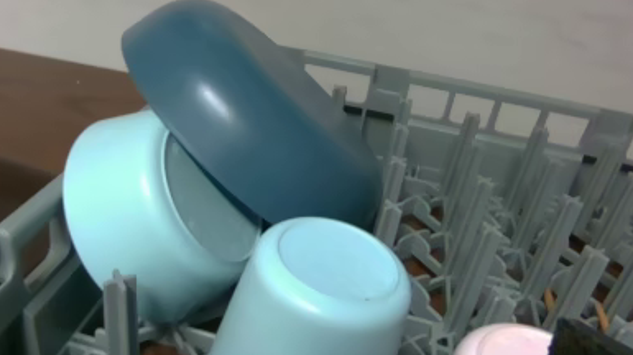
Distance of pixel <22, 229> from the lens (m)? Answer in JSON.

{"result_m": 0.208}

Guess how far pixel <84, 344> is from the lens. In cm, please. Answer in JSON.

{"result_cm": 26.0}

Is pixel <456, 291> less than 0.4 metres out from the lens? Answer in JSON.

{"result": true}

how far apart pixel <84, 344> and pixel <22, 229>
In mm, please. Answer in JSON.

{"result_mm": 82}

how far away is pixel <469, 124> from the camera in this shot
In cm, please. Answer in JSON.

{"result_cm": 43.7}

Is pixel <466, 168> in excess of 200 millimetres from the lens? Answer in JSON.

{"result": true}

